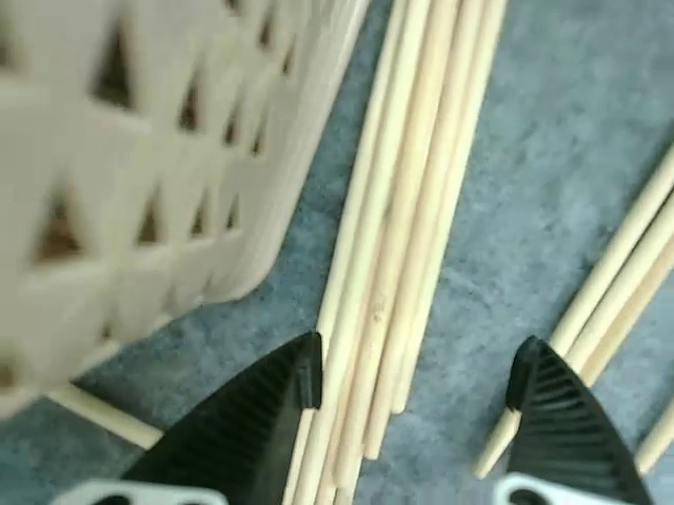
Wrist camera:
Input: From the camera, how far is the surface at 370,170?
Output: 5.0 inches
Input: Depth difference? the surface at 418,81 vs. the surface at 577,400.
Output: 1.2 inches
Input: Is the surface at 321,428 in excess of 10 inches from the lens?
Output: no
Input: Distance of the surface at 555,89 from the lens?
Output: 5.1 inches
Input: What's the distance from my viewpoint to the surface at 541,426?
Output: 3.6 inches
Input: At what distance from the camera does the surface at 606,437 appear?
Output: 3.4 inches
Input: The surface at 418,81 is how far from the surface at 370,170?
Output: 1.0 inches
